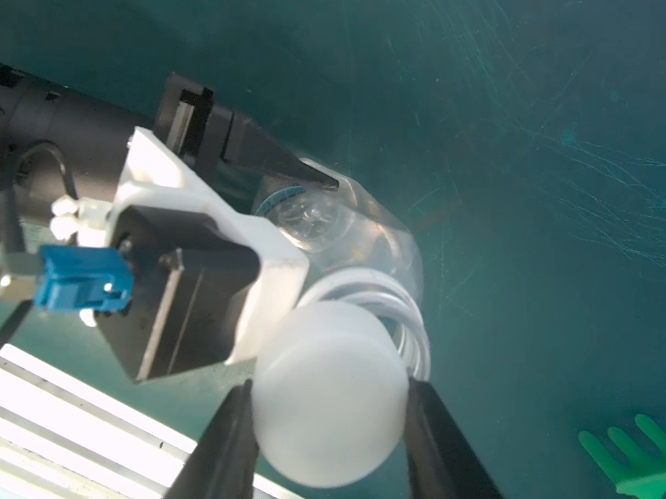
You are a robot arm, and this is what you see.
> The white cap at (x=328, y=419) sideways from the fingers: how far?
Compared with the fingertips, the white cap at (x=328, y=419) sits off to the side by 0.1 inches right.
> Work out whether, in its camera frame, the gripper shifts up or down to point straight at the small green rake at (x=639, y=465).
In the wrist camera frame, the gripper points at the small green rake at (x=639, y=465) by going down.
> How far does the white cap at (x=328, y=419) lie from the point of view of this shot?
The white cap at (x=328, y=419) is at a depth of 3.5 inches.
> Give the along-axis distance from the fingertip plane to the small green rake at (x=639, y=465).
The approach-axis offset between the TCP and the small green rake at (x=639, y=465) is 4.6 inches.
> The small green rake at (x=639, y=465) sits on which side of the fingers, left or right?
With the gripper as reference, the small green rake at (x=639, y=465) sits to the right.
